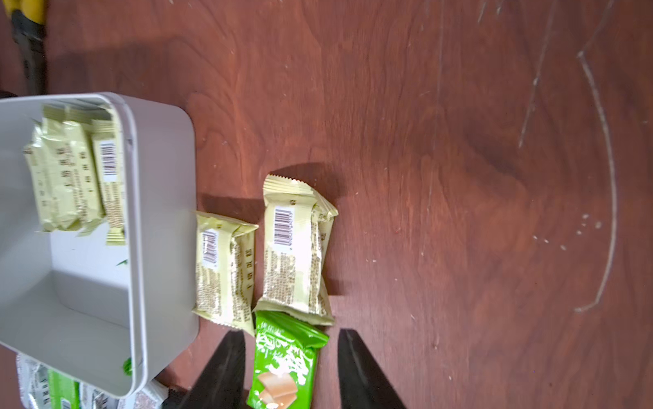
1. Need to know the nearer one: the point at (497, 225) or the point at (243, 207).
That's the point at (497, 225).
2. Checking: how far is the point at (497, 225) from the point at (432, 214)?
approx 3.1 centimeters
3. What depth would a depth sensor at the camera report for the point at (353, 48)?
15.6 centimeters from the camera.
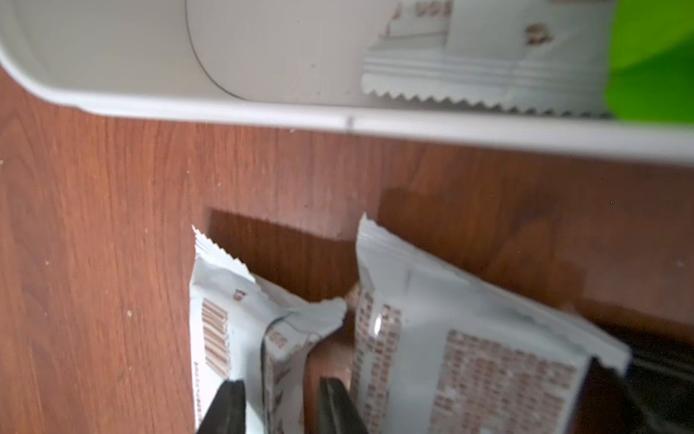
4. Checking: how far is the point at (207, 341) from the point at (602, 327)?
approx 9.7 centimeters
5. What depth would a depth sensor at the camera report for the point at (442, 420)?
9.6 centimeters from the camera.
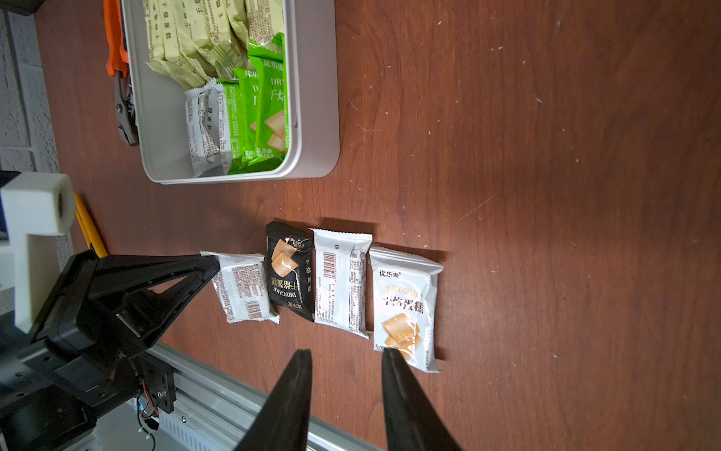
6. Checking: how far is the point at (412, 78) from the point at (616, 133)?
approx 11.6 centimeters
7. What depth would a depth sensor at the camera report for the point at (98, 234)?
45.0 centimeters from the camera.
